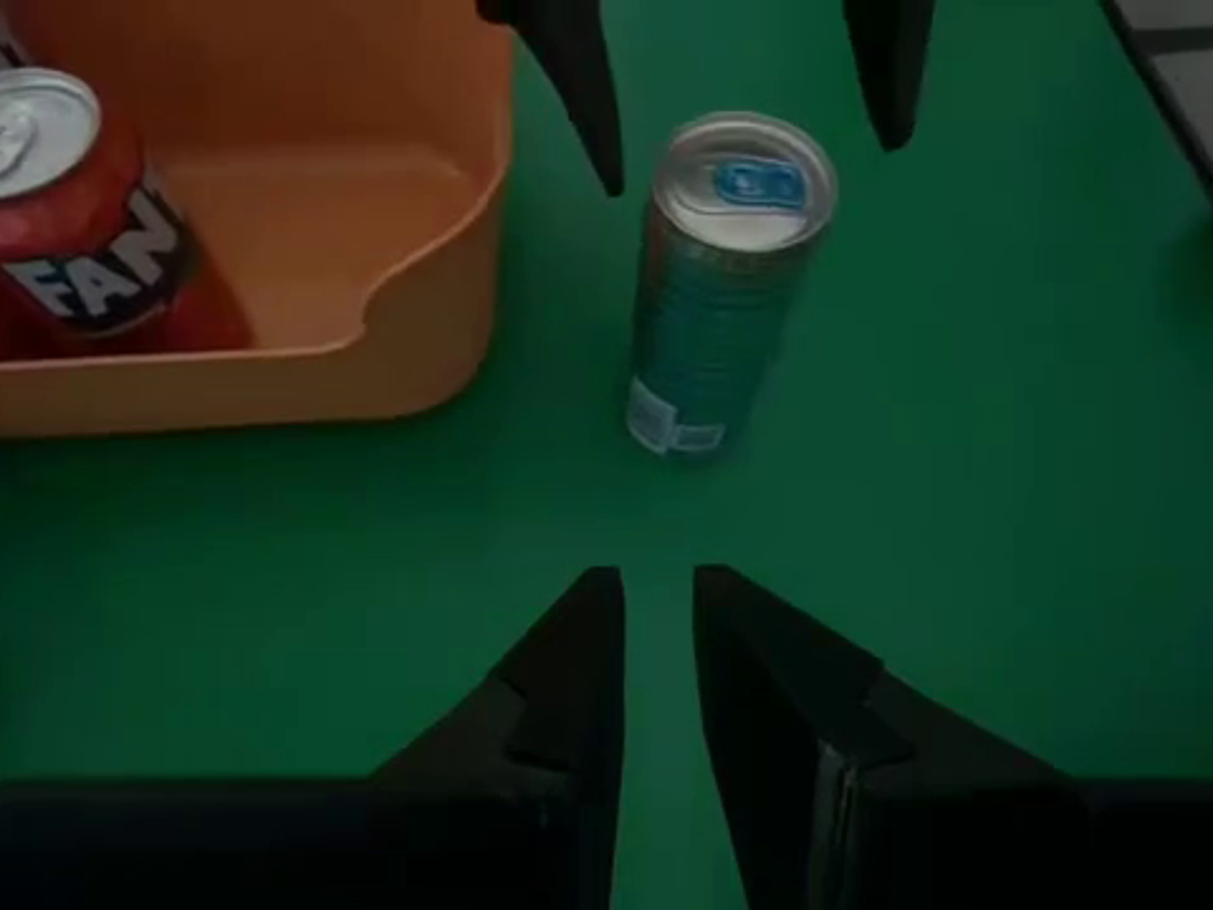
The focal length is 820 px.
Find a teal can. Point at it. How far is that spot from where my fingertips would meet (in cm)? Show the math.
Where the fingertips would meet: pixel (650, 606), depth ~ 11.0 cm
Teal can: pixel (746, 185), depth ~ 23.4 cm
Ahead = object depth - fingertip depth = 23.4 - 11.0 = 12.4 cm
Right of the fingertips ~ 3.9 cm
Down from the fingertips ~ -9.8 cm
Distance = sqrt(ahead**2 + right**2 + down**2) = sqrt(12.4**2 + 3.9**2 + (-9.8)**2) = 16.3 cm
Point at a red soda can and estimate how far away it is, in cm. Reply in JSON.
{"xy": [54, 206], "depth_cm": 24.6}
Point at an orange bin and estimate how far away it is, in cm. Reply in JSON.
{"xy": [319, 109], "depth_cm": 38.6}
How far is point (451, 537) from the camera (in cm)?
32.9
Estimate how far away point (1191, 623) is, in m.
0.315
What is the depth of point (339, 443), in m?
0.346
